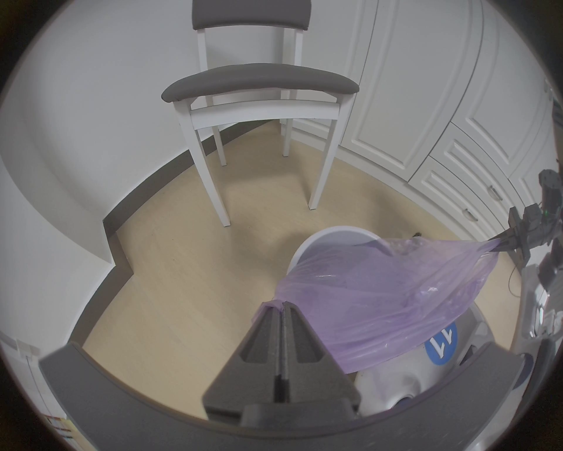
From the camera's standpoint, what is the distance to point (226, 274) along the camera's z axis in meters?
0.449

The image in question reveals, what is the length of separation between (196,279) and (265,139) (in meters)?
0.844

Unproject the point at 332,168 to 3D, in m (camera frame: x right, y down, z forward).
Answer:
(0.266, -0.301, 0.744)

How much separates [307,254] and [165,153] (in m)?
0.762

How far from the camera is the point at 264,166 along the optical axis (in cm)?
72.6

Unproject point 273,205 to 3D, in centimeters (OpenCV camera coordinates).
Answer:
(-3.1, -8.1, 59.7)

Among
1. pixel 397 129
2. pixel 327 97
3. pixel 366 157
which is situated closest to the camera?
pixel 397 129

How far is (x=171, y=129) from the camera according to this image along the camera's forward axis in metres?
0.518

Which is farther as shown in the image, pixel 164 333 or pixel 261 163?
pixel 261 163

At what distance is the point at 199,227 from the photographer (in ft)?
1.745

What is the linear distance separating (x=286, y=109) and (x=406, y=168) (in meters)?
0.675

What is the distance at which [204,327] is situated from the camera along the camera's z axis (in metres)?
0.359

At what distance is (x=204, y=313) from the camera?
0.380m

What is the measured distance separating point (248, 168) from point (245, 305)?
601 mm

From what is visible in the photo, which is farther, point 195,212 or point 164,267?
point 195,212

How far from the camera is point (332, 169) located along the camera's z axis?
740 millimetres

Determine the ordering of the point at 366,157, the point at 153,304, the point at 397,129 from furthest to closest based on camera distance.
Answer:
the point at 366,157 > the point at 397,129 > the point at 153,304

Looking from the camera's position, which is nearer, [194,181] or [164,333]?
[164,333]

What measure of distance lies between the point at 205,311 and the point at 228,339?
0.106 m

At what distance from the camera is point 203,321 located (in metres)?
0.369

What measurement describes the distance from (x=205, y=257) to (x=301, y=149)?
2.448ft

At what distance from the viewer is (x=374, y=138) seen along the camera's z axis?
586mm

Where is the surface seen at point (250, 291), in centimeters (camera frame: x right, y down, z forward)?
(-9.1, 19.5, 42.7)
